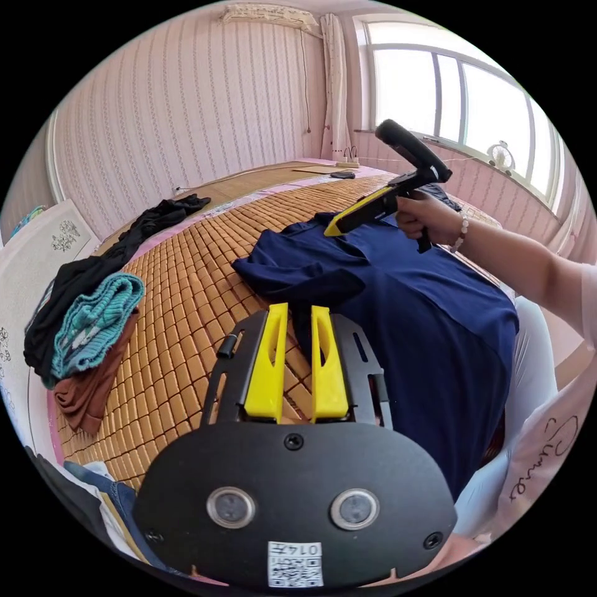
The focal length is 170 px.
distance from the point at 203,250 to the point at 213,293 (meters):
0.21
depth at the point at 203,250 (meters):
0.47
line length the point at 413,387 to the point at 165,424 (meters):
0.37
nearer item, the point at 404,249 vs the point at 194,318:
point at 194,318
the point at 165,424 or the point at 213,293 nearer camera:
point at 165,424
the point at 413,387 depth (from camera) (meters):
0.19
